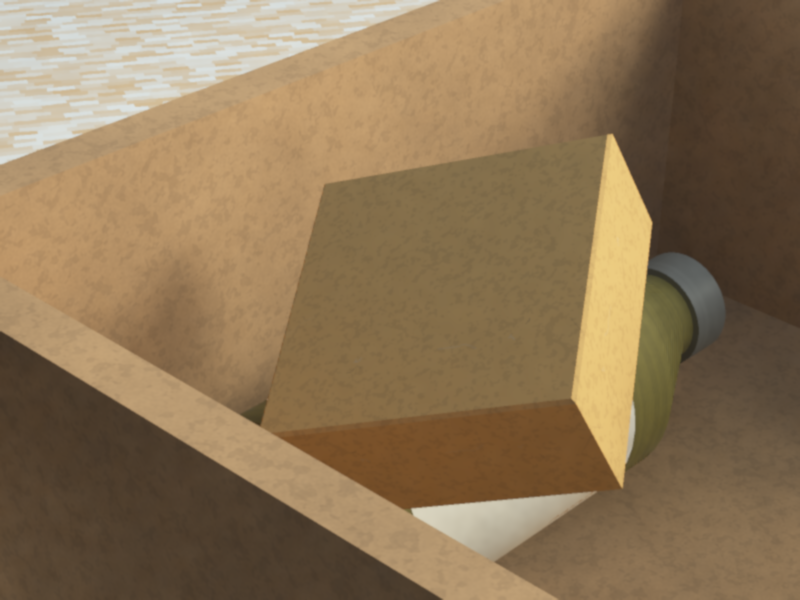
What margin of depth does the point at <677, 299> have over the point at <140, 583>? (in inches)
About 6.7 in

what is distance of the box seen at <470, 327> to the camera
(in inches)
About 15.0 in

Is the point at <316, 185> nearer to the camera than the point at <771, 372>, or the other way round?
The point at <316, 185>

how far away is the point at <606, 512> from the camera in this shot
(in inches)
About 19.7 in

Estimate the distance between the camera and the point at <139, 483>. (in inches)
About 13.2 in

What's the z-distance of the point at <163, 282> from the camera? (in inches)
About 17.6 in

